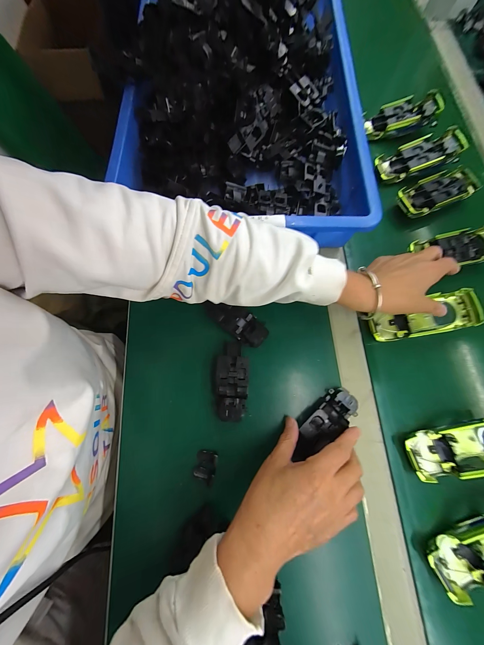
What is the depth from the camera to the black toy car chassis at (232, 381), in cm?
30.1
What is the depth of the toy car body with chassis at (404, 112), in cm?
42.0
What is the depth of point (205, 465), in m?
0.267
